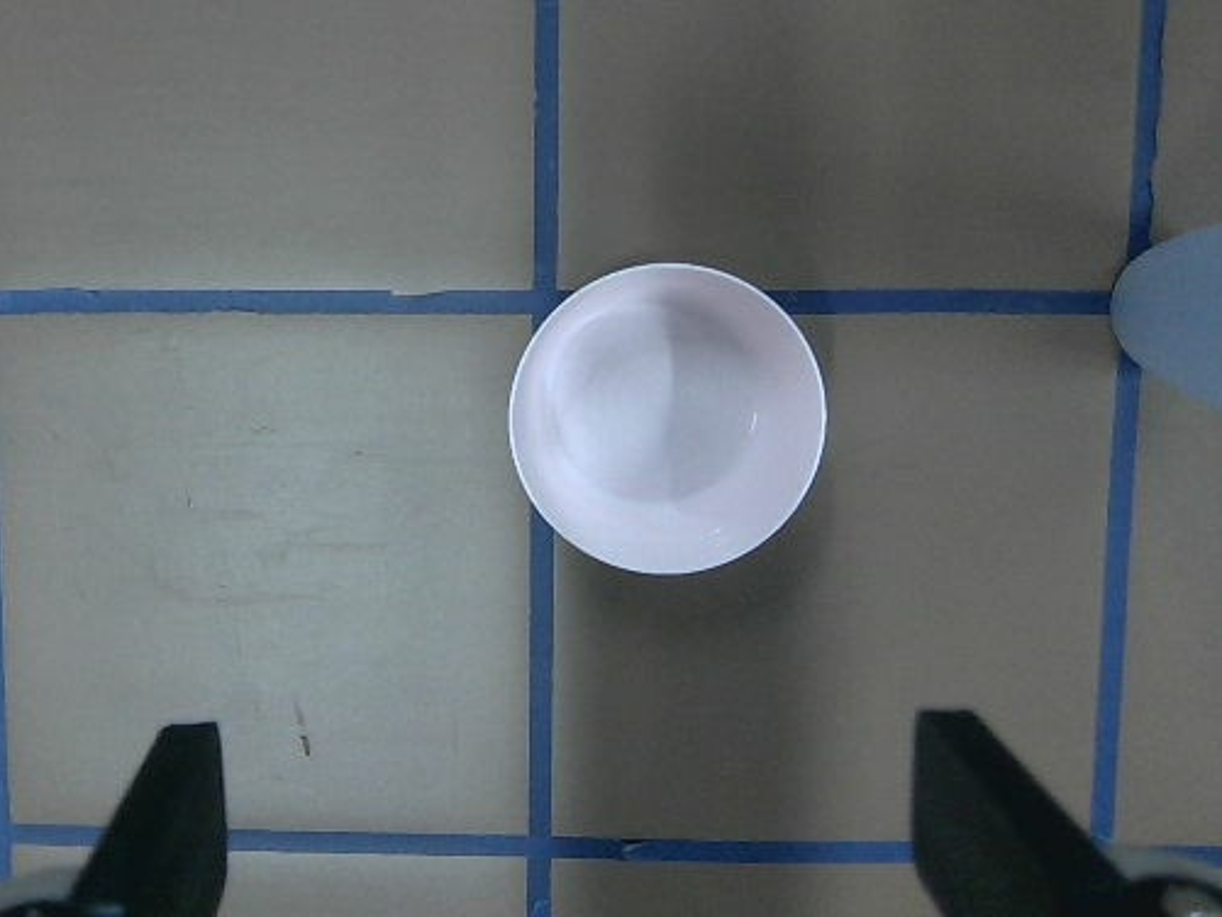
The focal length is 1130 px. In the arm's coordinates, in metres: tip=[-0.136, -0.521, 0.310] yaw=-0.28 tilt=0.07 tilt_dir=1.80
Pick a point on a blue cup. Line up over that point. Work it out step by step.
Blue cup: at (1179, 301)
Spot straight below the gripper: (536, 440)
Error right in the image: about 0.228 m
Error up in the image: about 0.052 m
Image right, in the arm's axes = (cos(yaw), sin(yaw)) = (cos(-0.28), sin(-0.28)) = (0.961, -0.276)
Image up, in the arm's axes = (-sin(yaw), cos(yaw)) = (0.276, 0.961)
Move = error right * image right + error up * image up = 0.228 * (0.961, -0.276) + 0.052 * (0.276, 0.961) = (0.233, -0.013) m
Target = tip + move = (-0.136, -0.521) + (0.233, -0.013) = (0.097, -0.534) m
Length of the move = sqrt(0.233^2 + (-0.013)^2) = 0.233 m
Lined up before moving (within 0.02 m)? 0.233 >= 0.02, so no
